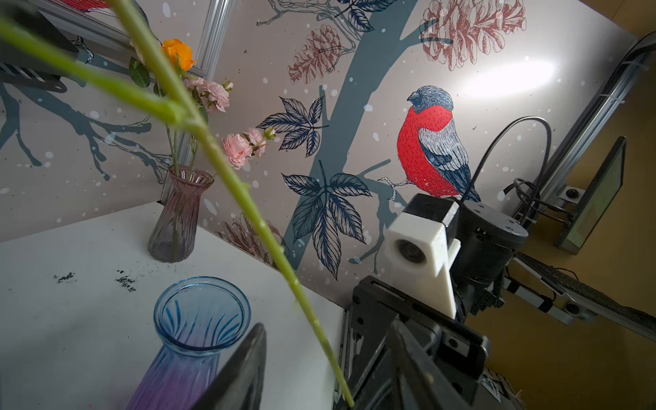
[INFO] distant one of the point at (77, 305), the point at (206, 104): point at (206, 104)
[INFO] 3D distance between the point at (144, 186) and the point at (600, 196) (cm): 117
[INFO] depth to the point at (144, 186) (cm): 72
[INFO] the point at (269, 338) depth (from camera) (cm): 53
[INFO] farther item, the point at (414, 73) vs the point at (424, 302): point at (414, 73)
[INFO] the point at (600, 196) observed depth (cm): 48
